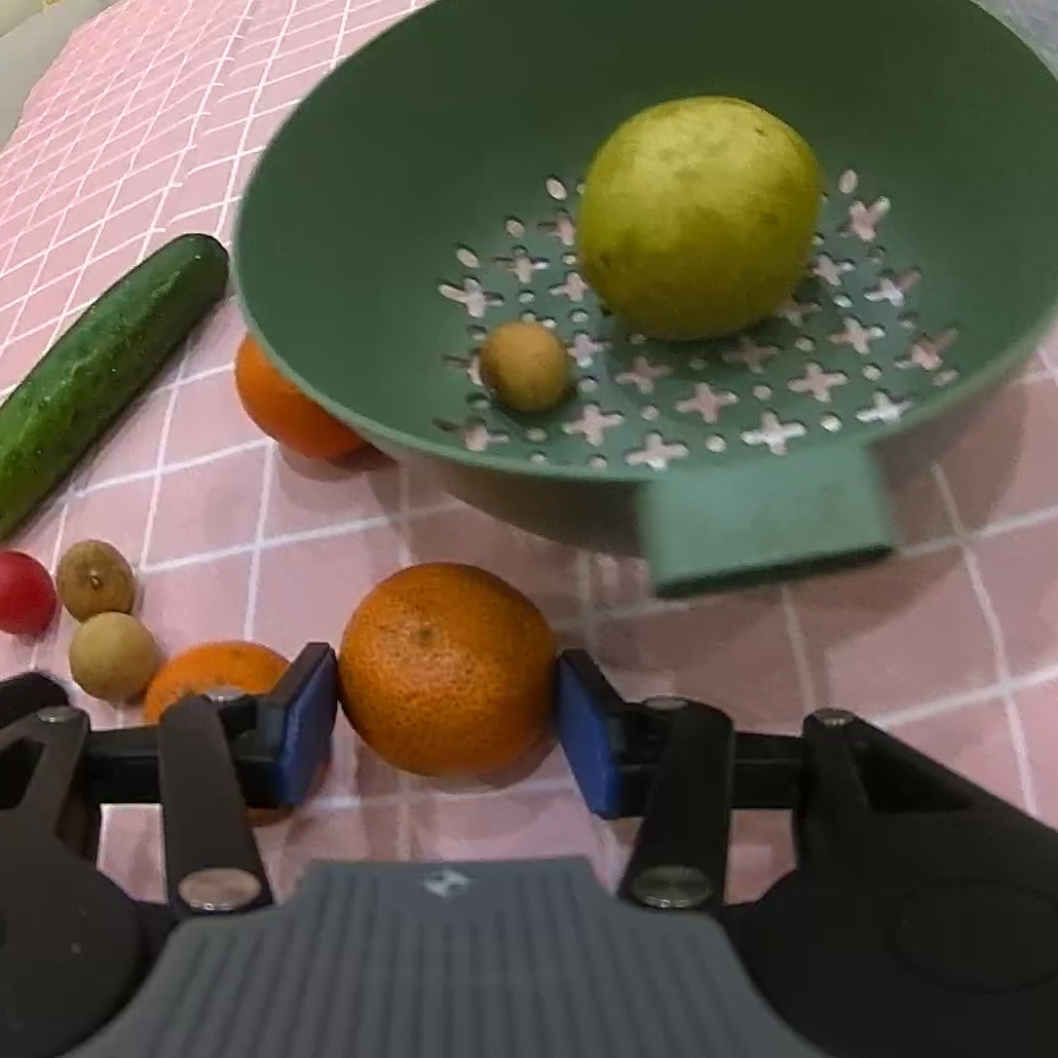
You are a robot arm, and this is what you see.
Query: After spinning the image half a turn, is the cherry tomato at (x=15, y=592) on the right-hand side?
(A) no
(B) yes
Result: (B) yes
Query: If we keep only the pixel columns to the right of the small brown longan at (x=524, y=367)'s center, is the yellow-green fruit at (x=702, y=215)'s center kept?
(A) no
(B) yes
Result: (B) yes
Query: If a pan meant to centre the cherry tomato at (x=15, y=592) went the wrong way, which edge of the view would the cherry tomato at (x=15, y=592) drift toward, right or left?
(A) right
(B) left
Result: (B) left
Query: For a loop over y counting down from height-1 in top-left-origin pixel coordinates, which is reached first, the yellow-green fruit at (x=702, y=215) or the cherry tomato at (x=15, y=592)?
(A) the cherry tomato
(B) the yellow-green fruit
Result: (A) the cherry tomato
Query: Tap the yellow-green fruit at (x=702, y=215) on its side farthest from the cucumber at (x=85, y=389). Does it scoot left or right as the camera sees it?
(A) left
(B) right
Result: (A) left
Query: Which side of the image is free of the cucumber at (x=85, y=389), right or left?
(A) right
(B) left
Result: (A) right
